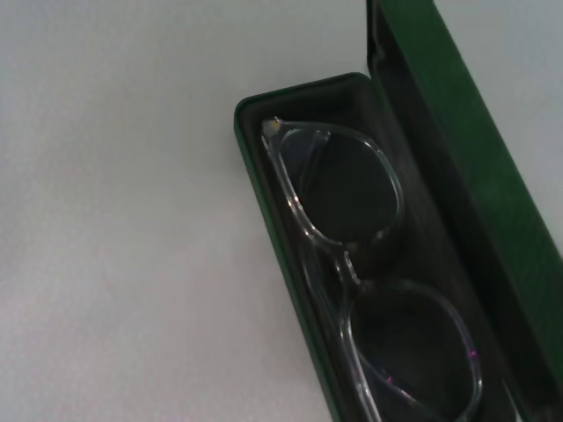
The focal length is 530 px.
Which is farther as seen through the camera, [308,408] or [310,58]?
[310,58]

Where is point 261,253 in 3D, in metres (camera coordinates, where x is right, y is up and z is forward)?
(-0.010, -0.017, 0.216)

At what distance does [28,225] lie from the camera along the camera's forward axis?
206 millimetres

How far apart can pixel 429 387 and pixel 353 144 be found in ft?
0.325

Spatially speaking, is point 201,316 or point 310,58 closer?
point 201,316

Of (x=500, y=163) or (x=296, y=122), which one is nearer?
(x=500, y=163)

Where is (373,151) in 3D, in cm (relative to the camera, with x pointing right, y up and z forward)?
(3.6, 2.5, 22.1)

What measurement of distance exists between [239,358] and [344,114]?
10.9 cm

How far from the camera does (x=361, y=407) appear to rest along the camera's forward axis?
18.9cm

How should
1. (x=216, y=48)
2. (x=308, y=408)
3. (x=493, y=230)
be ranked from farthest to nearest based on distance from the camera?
(x=216, y=48)
(x=308, y=408)
(x=493, y=230)

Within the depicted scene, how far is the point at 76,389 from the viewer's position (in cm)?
18.9

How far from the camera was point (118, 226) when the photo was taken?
0.211 m

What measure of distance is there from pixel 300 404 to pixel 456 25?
7.89 inches

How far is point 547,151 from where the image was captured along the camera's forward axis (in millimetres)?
255

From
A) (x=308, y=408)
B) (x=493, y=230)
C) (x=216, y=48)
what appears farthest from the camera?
(x=216, y=48)

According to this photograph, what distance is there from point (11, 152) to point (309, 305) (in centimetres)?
13.3

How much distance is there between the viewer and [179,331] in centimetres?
20.1

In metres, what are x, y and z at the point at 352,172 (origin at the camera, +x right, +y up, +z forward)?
(0.027, 0.016, 0.218)

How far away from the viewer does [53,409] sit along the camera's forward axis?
0.186 metres

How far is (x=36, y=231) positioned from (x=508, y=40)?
240 mm

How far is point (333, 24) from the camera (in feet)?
0.858

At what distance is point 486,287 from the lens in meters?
0.174

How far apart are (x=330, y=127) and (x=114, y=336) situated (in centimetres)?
11.7
